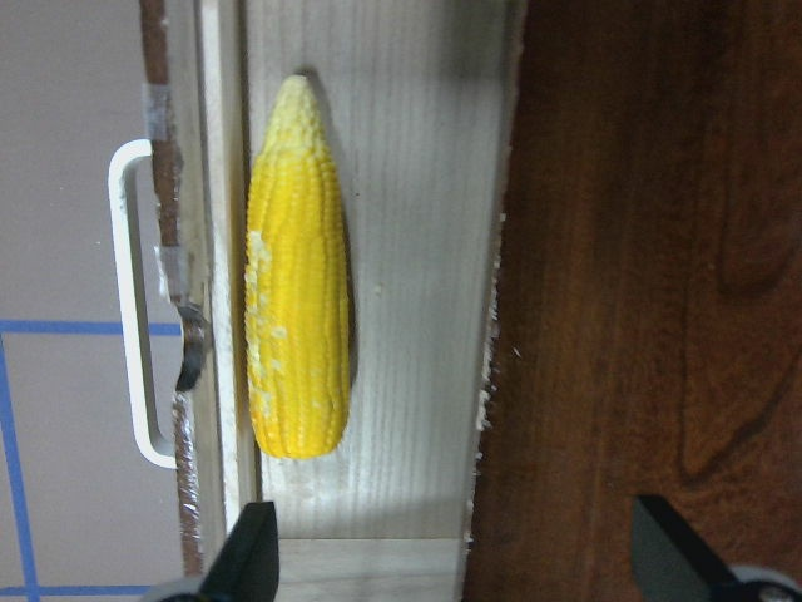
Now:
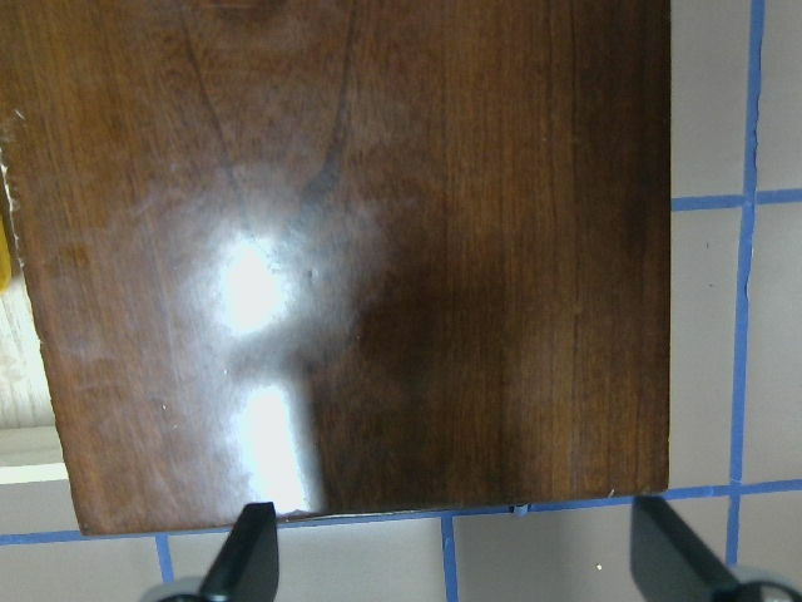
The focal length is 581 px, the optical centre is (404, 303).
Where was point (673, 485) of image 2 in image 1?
hidden
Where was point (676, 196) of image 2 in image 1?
out of view
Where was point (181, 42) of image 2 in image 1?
[678, 307]
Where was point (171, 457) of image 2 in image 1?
out of view
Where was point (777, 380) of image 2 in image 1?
out of view
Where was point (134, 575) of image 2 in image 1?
out of view
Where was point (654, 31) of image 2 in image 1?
out of view
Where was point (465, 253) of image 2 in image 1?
out of view
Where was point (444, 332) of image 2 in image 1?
out of view
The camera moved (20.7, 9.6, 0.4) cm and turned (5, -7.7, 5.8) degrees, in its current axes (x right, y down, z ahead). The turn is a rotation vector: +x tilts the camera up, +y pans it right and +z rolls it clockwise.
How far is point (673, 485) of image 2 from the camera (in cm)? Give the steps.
Same point in image 1: hidden, so can't triangulate
Depth ≈ 47.9 cm
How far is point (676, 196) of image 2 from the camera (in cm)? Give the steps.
Same point in image 1: out of view, so can't triangulate
Depth ≈ 43.1 cm
